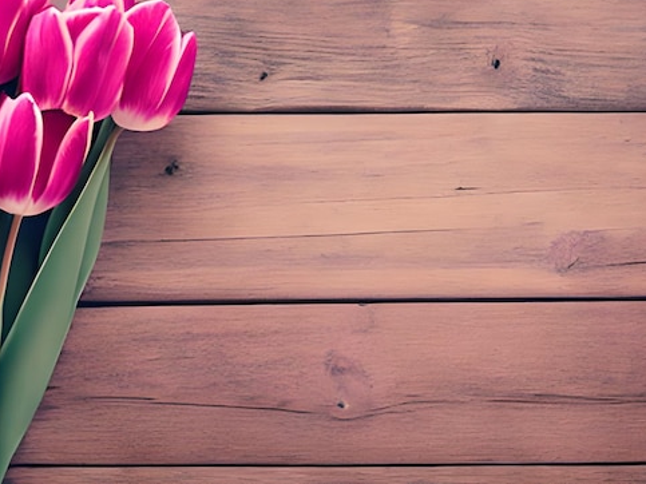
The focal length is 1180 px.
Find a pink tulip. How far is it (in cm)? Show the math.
Position in the image: (155, 68)
Edge pixels: (146, 130), (165, 3)
Apparent span = √((165 − 146)² + (130 − 3)²) = 128 px
Real span ≈ 6.1 cm
Distance = focal length × real span / apparent span = 1180 × 6.1 / 128 = 56.2 cm
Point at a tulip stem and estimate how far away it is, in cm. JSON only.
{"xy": [7, 260], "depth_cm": 56.2}
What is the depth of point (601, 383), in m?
0.633
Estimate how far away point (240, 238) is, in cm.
62.6
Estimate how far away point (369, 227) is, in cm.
62.9
